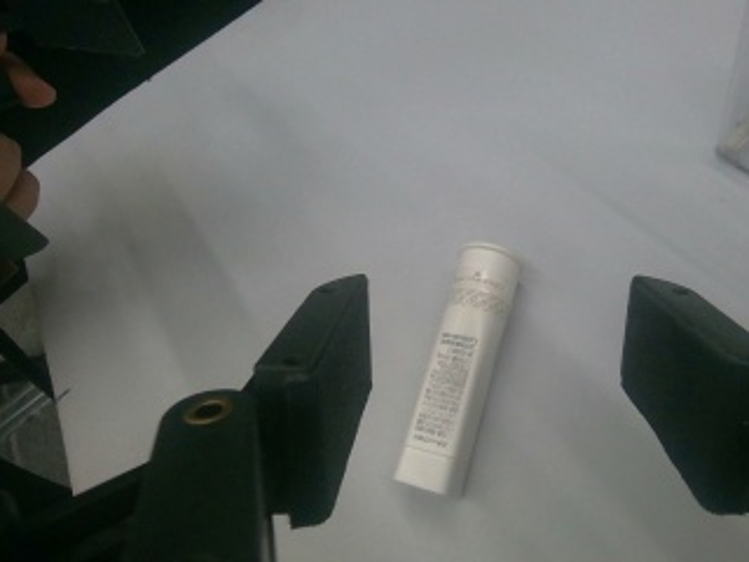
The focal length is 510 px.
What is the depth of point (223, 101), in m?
0.329
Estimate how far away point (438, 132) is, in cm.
26.4
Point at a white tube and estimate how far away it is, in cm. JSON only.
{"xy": [436, 455], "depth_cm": 16.5}
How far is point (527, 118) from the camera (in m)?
0.252
